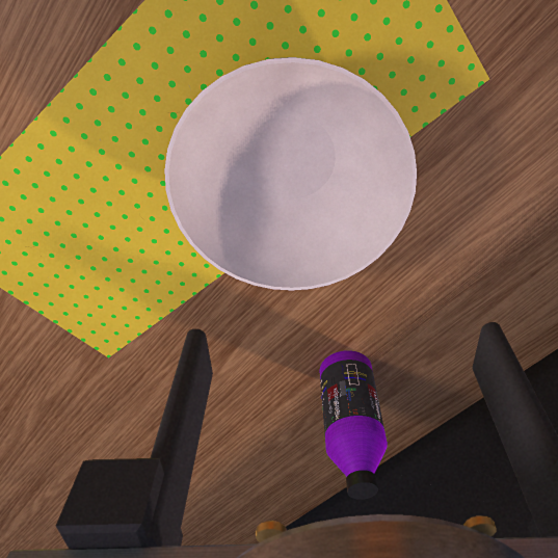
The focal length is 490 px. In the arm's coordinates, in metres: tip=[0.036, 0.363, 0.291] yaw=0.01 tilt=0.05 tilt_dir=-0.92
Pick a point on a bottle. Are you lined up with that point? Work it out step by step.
Bottle: at (352, 420)
Spot straight below the gripper: (306, 86)
Error right in the image ≈ 0.038 m
Error up in the image ≈ -0.308 m
Image right, in the arm's axes = (cos(yaw), sin(yaw)) = (cos(0.01), sin(0.01)) = (1.000, 0.010)
Image up, in the arm's axes = (-sin(yaw), cos(yaw)) = (-0.010, 1.000)
Move = error right × image right + error up × image up = 0.038 × (1.000, 0.010) + (-0.308) × (-0.010, 1.000) = (0.041, -0.308) m
Target = tip + move = (0.036, 0.363) + (0.041, -0.308) = (0.077, 0.055) m
Distance to move = √(0.041² + (-0.308)²) = 0.311 m
Lined up (within 0.02 m)? 0.311 ≥ 0.02, so no
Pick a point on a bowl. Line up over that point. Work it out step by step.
Bowl: at (290, 174)
Spot straight below the gripper: (306, 86)
Error right in the image ≈ -0.015 m
Error up in the image ≈ -0.079 m
Image right, in the arm's axes = (cos(yaw), sin(yaw)) = (cos(0.01), sin(0.01)) = (1.000, 0.010)
Image up, in the arm's axes = (-sin(yaw), cos(yaw)) = (-0.010, 1.000)
Move = error right × image right + error up × image up = -0.015 × (1.000, 0.010) + (-0.079) × (-0.010, 1.000) = (-0.014, -0.079) m
Target = tip + move = (0.036, 0.363) + (-0.014, -0.079) = (0.022, 0.284) m
Distance to move = √((-0.014)² + (-0.079)²) = 0.080 m
Lined up before the move (within 0.02 m)? 0.080 ≥ 0.02, so no
